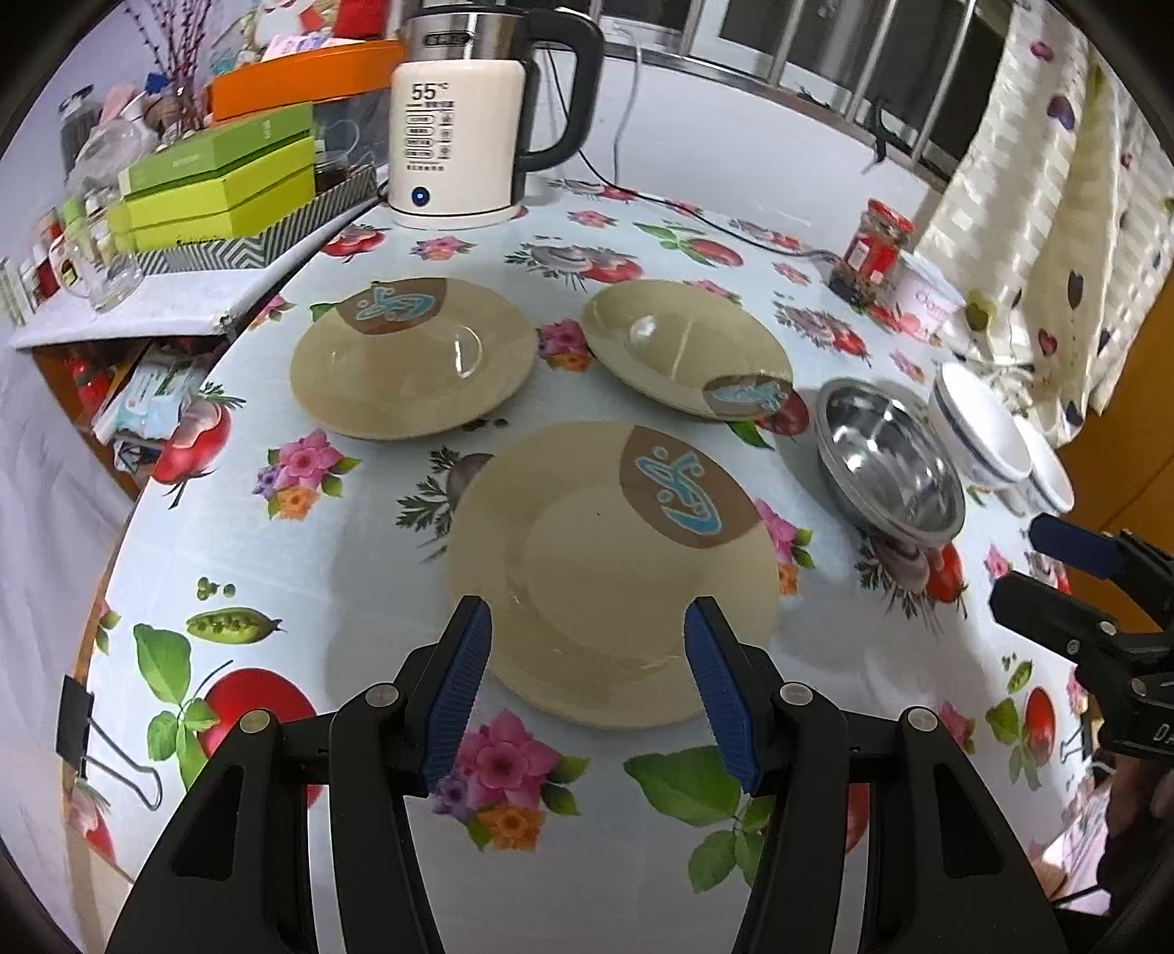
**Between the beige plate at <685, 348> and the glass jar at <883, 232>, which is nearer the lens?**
The beige plate, it seems.

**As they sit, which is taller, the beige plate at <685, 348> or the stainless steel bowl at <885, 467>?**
The stainless steel bowl is taller.

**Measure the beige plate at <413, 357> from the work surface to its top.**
It's 1.7 cm tall.

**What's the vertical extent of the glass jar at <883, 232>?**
Its top is 12.8 cm up.

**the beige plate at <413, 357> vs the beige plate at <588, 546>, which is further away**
I'd go with the beige plate at <413, 357>.

